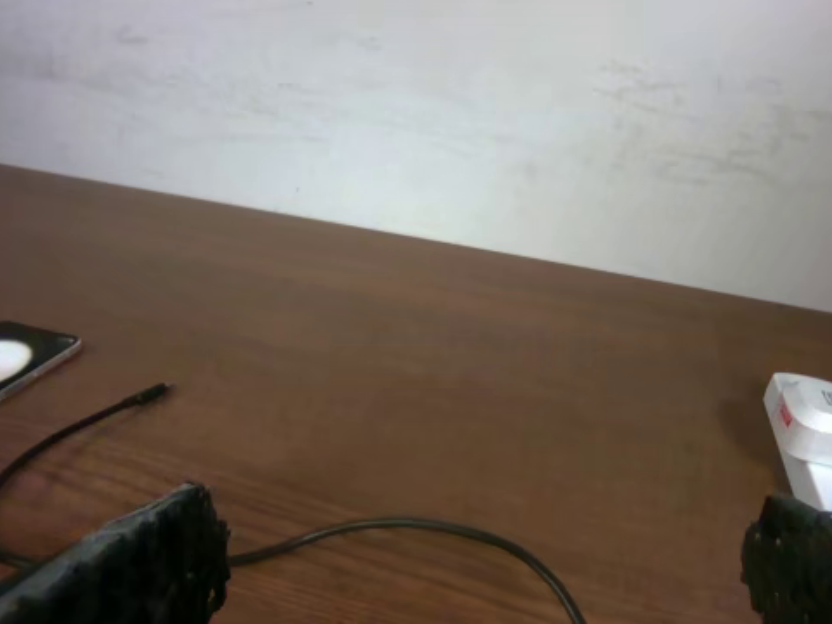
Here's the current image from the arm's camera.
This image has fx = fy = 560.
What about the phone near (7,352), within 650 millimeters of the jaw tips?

Yes

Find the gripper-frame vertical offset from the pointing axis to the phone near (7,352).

Down by 112 millimeters

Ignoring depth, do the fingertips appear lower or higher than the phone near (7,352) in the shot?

Lower

